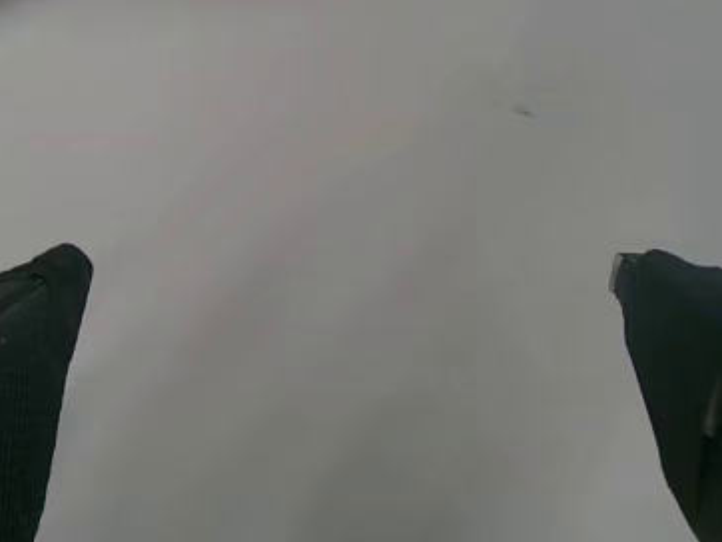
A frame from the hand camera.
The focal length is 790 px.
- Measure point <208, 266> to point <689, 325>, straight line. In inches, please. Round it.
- 6 inches
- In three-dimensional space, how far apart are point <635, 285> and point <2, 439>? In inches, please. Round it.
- 3 inches
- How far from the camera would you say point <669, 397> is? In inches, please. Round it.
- 4 inches
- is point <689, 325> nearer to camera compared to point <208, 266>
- Yes
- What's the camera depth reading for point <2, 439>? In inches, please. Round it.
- 3 inches
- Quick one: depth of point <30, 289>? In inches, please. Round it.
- 3 inches
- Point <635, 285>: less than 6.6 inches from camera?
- Yes
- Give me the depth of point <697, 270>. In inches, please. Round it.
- 4 inches
